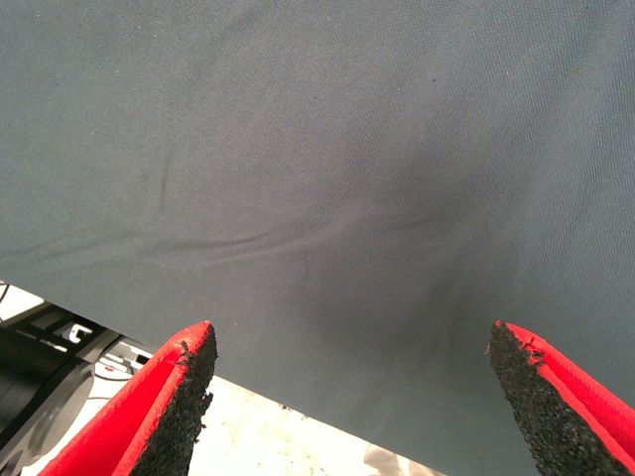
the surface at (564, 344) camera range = 8 in
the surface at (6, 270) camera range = 8 in
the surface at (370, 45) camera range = 6 in
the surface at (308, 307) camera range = 8 in
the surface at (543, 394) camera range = 3 in
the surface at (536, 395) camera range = 3 in
